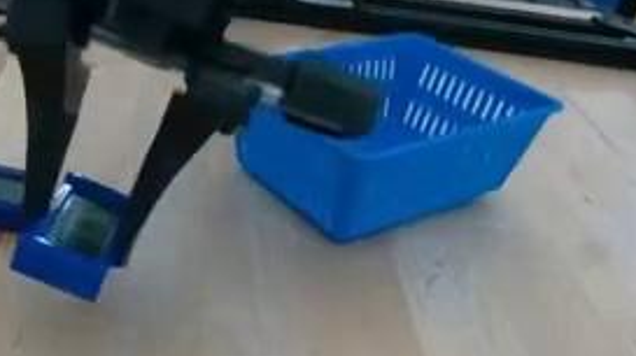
So how far away from us is pixel column 557, row 196 in this picture, in cm?
It's about 47.5 centimeters away.
So how far away from us is pixel column 525, row 136 in this picture, in cm?
It's about 43.3 centimeters away.
So how far away from us is pixel column 425, row 250 in this picture, in cm?
It's about 39.1 centimeters away.
So how far away from us is pixel column 124, row 133 in this picture, in cm?
It's about 43.8 centimeters away.
